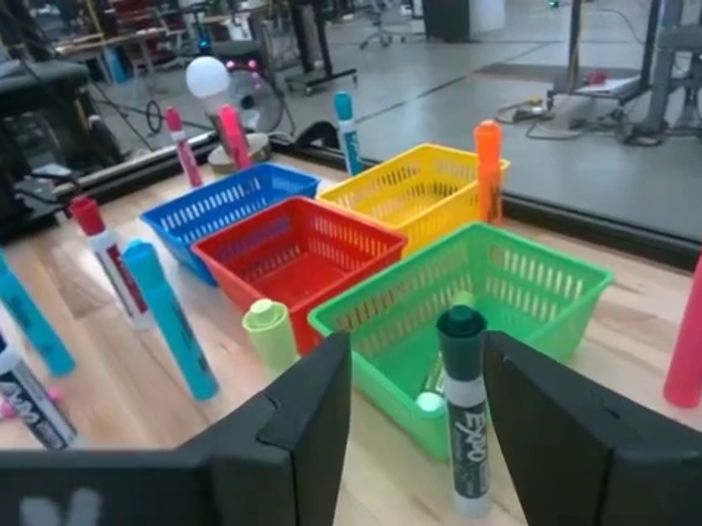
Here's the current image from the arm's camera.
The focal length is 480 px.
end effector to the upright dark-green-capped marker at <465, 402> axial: 0.060 m
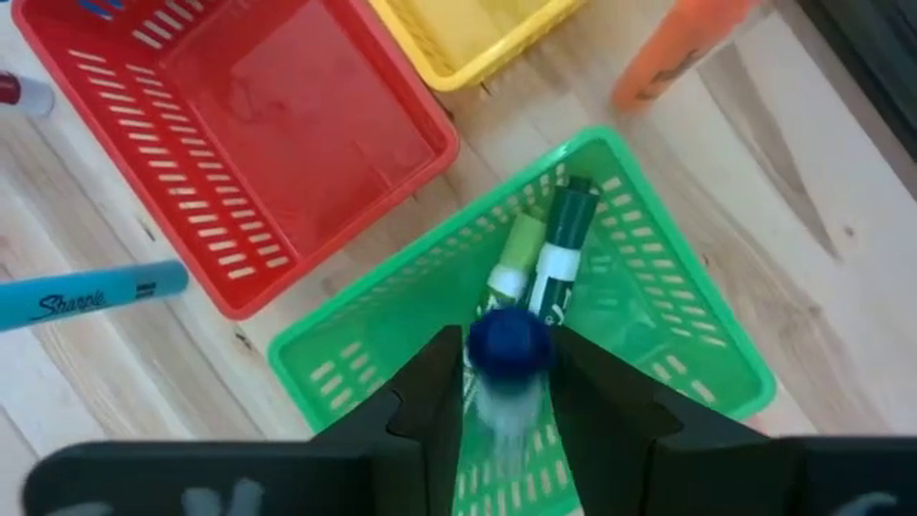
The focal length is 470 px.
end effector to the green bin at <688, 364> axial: 0.067 m
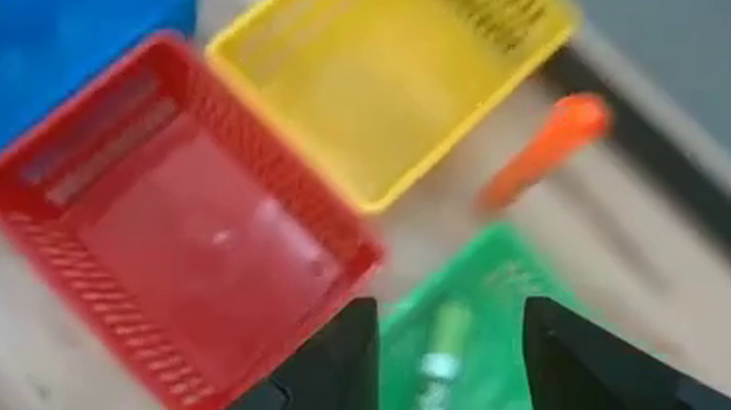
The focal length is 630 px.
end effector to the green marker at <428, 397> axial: 0.157 m
